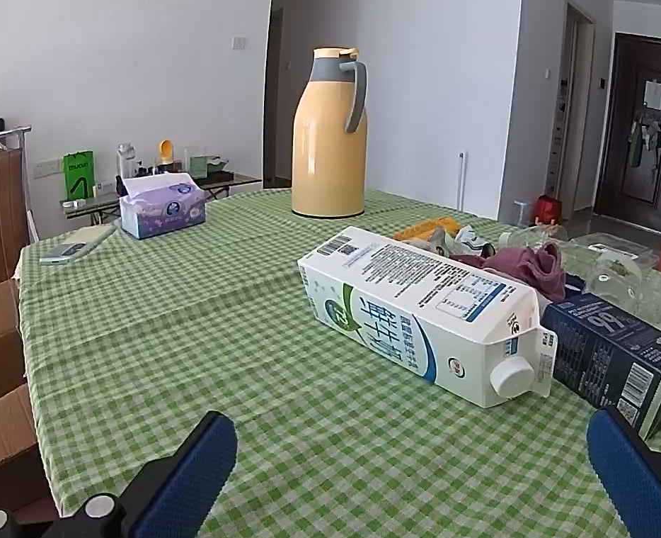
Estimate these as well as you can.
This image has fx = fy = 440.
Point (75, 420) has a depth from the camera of twenty-eight centimetres.
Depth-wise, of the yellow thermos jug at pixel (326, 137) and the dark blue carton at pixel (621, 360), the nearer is the dark blue carton.
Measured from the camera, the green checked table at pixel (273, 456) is twenty-six centimetres away.
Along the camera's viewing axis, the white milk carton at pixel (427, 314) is thirty centimetres out.
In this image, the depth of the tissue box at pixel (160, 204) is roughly sixty-nine centimetres.
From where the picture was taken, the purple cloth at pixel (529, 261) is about forty centimetres away.
